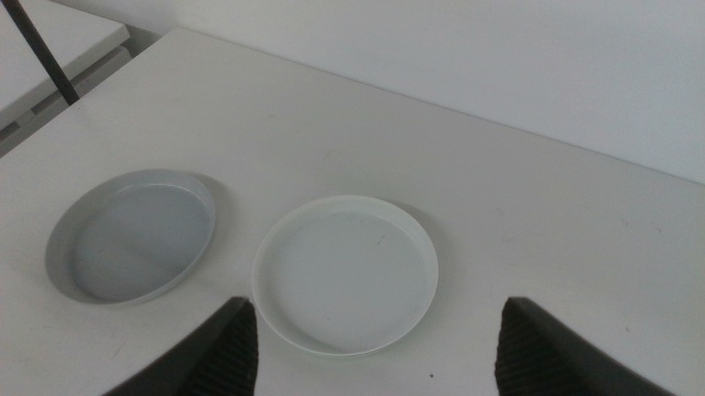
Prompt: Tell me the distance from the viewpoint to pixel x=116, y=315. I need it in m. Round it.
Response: 0.51 meters

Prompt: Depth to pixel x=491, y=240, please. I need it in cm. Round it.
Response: 53 centimeters

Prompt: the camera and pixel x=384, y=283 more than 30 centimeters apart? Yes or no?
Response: Yes

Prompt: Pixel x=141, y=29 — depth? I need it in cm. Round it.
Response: 91 centimeters

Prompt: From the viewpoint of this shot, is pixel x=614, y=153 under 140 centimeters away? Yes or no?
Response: Yes

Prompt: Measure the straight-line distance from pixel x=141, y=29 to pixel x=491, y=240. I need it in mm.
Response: 737 millimeters

